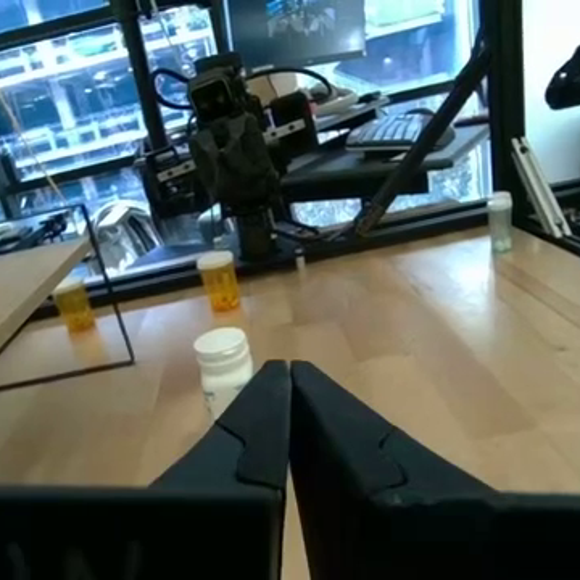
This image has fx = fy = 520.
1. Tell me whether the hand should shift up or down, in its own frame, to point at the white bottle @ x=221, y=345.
Down.
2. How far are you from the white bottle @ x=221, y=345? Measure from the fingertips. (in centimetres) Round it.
28 centimetres.
